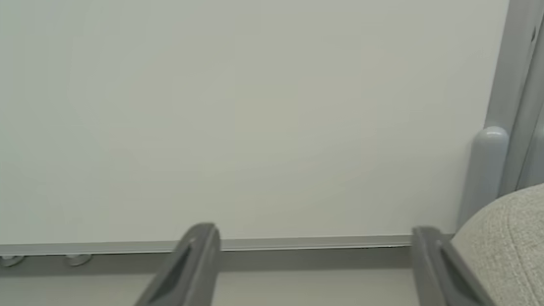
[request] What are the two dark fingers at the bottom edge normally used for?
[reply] Gripping and holding objects
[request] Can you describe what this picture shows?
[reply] A plain white panel with a grey frame fills most of the view, with two dark gripper fingers at the bottom and a rounded beige, fabric-like object in the lower right corner.
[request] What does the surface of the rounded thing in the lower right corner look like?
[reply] Speckled, woven-looking beige fabric
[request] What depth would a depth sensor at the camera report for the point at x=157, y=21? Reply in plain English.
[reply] From the lens, the point at x=157, y=21 is about 48.0 centimeters away.
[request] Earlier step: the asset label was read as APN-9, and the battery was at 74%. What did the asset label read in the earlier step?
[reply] The asset label read APN-9.
